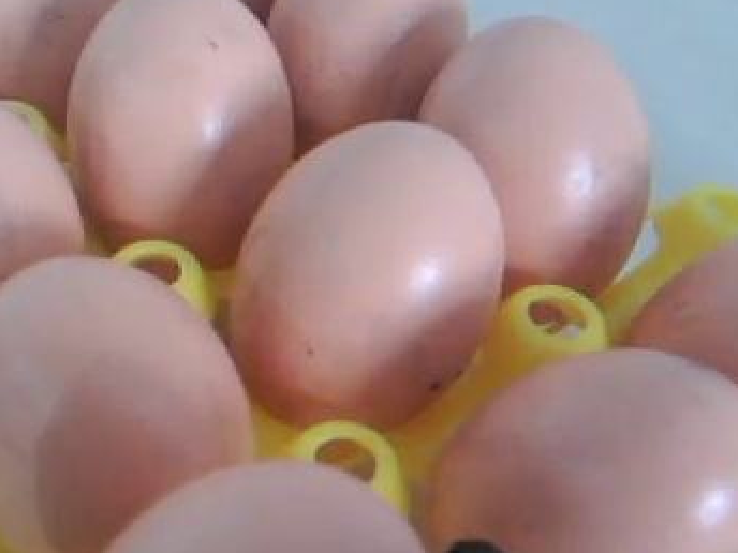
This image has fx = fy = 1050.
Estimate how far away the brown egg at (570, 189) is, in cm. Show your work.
Real span ≈ 5.3 cm
Opposite edges: (490, 29), (615, 278)
Span in the image = √((615 - 490)² + (278 - 29)²) = 279 px
Depth = focal length · real span / span in the image = 1050 · 5.3 / 279 = 19.9 cm
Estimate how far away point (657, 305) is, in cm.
19.1
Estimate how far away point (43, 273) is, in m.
0.154
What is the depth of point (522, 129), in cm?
18.7
